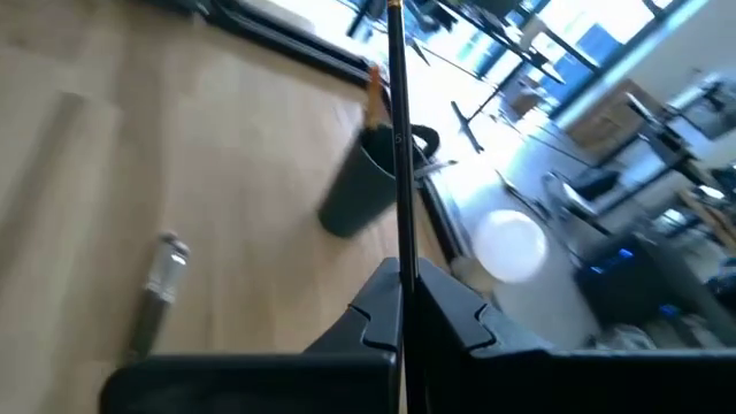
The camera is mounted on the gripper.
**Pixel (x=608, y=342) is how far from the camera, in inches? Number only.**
52.4

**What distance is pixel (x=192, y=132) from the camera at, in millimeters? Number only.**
371

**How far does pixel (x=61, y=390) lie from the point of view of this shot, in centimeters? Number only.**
20.2

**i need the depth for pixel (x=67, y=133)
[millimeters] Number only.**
296

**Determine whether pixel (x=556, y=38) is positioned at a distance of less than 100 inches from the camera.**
No.

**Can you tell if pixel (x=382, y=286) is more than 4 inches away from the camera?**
No.

